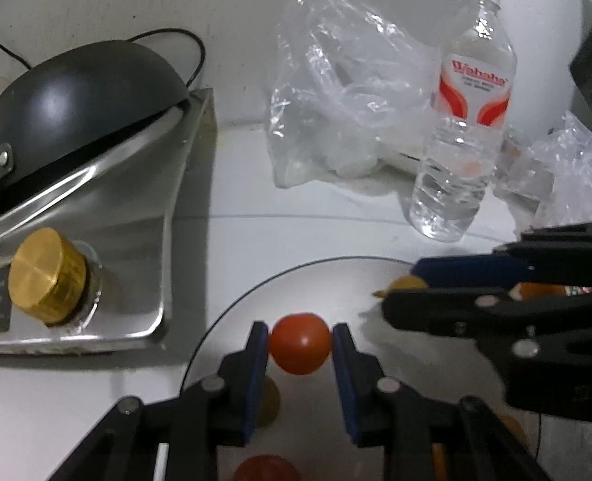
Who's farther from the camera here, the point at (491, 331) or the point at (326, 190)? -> The point at (326, 190) is more distant.
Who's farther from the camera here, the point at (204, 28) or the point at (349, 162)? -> The point at (204, 28) is more distant.
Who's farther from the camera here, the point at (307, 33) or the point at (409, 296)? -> The point at (307, 33) is more distant.
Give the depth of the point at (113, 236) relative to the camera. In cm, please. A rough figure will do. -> Depth: 12 cm.
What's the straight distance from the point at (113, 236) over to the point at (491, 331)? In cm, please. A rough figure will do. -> My estimate is 16 cm.
